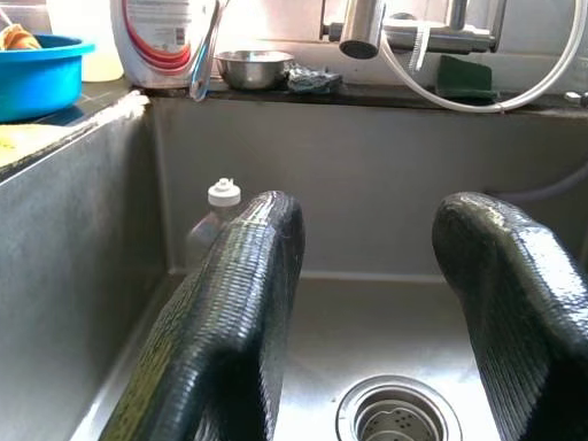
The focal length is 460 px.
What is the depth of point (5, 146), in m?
0.297
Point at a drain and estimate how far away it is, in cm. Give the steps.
Location: (391, 416)
Edges: (337, 416), (455, 416)
Apparent size = 455 - 337 = 118 px
True size ≈ 10.6 cm
Distance from the camera = focal length · true size / apparent size = 460 · 10.6 / 118 = 41.3 cm
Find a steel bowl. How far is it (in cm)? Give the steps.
Location: (242, 69)
Edges: (218, 70), (287, 70)
Apparent size = 287 - 218 = 69 px
True size ≈ 7.2 cm
Distance from the camera = focal length · true size / apparent size = 460 · 7.2 / 69 = 48.0 cm
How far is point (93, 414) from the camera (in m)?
0.370
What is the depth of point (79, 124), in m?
0.356
